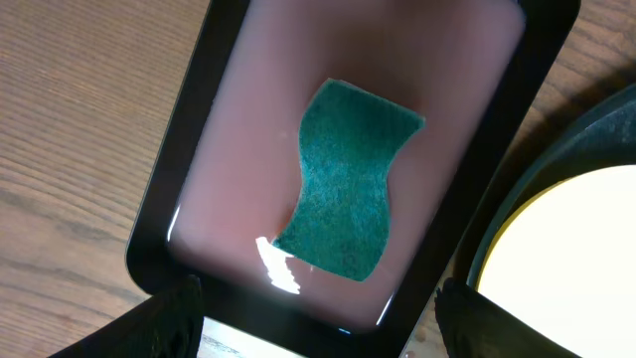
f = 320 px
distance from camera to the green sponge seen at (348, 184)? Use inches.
Maybe 7.9 in.
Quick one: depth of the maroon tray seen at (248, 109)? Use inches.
8.7 in, roughly.
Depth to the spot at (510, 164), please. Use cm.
Its depth is about 22.6 cm.
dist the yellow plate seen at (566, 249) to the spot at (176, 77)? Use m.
About 0.300 m.
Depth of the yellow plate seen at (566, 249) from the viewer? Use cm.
The depth is 22.8 cm.
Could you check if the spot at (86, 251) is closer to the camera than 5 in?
No.
